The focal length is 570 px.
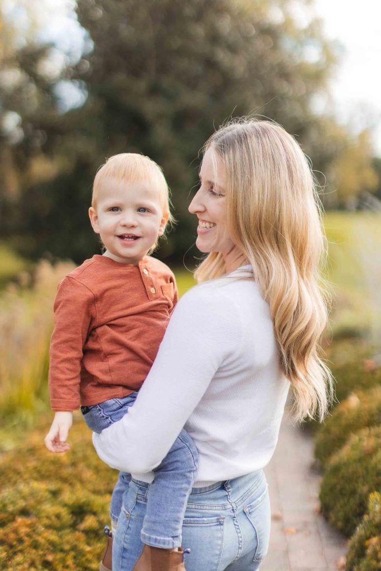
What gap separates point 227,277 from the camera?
4.91 ft

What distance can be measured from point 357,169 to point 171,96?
49.4 ft

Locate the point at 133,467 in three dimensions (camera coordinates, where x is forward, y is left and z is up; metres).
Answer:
(1.39, 0.14, -0.44)

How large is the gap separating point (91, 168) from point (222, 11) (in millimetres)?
5889

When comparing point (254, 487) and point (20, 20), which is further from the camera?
point (20, 20)

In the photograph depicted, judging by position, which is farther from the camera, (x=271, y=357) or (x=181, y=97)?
(x=181, y=97)

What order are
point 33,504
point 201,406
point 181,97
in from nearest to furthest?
point 201,406 → point 33,504 → point 181,97

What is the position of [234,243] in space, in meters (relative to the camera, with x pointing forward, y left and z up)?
(1.62, -0.13, 0.12)

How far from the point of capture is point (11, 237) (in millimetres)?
15930

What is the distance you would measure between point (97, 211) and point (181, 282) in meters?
13.4

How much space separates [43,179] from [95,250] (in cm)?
257

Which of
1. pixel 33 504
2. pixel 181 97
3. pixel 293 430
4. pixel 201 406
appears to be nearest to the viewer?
pixel 201 406

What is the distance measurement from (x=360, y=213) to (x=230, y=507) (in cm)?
639

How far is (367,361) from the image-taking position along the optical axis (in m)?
5.56

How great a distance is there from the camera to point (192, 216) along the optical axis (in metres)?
15.3

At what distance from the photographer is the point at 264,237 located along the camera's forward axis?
1.53 metres

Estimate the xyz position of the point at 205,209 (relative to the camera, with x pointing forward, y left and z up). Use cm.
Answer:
(160, -4, 21)

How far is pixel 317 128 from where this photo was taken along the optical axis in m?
17.0

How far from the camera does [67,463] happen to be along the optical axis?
3.69m

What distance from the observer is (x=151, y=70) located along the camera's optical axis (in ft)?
50.2

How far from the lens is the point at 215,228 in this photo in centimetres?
162

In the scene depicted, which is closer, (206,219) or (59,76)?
(206,219)

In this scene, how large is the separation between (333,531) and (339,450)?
60cm
